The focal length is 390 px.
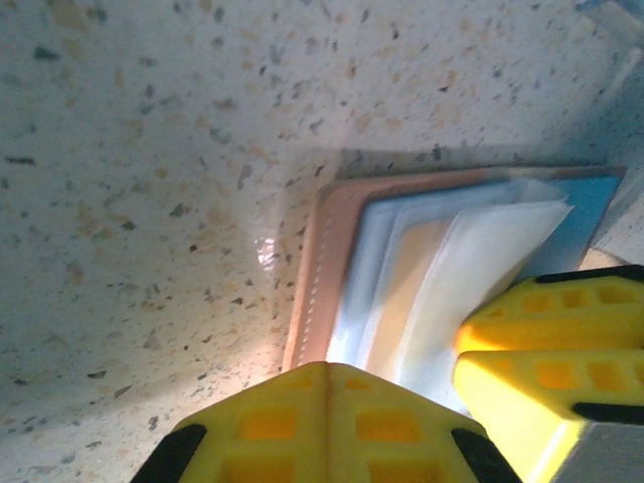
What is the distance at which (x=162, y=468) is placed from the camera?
53 mm

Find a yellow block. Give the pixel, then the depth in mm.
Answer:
(548,377), 112 mm

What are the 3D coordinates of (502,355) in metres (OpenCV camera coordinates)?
(0.056, 0.036, 0.121)

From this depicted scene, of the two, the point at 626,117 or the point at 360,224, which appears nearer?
the point at 360,224

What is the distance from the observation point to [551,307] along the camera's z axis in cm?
13.4

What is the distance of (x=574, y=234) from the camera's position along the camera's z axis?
0.167 metres

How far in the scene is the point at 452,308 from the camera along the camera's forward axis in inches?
5.16

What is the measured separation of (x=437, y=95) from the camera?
94 millimetres

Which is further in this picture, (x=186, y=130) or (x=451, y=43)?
(x=451, y=43)

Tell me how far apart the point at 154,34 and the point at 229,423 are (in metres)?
0.062

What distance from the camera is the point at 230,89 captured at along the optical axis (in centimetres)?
6.7

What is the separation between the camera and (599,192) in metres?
0.161

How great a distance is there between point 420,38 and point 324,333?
2.92 inches

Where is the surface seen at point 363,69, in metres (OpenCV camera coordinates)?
(0.009, -0.035, 0.080)

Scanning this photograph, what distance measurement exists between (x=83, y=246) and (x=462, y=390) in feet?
0.389

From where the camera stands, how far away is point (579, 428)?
97mm

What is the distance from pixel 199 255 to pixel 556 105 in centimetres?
12.1
